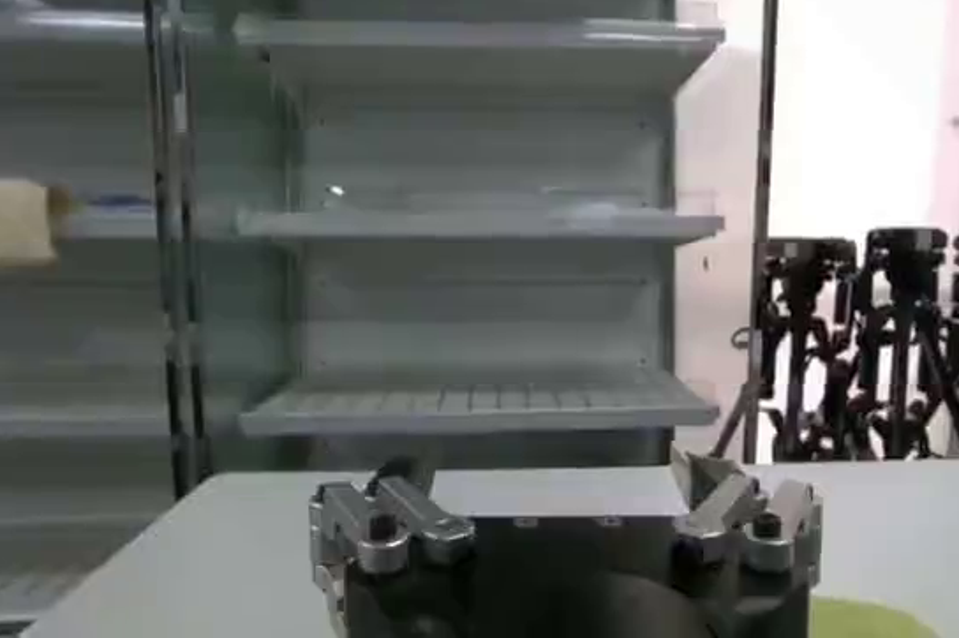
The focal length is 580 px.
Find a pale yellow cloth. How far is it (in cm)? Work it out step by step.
Position in the image: (9, 208)
Edges: (12, 180), (12, 265)
Apparent span = 265 - 180 = 85 px
Physical span: about 14.6 cm
Distance = focal length * physical span / apparent span = 580 * 14.6 / 85 = 99.6 cm
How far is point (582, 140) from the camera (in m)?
1.441
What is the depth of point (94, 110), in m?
1.348
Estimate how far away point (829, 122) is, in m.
1.664
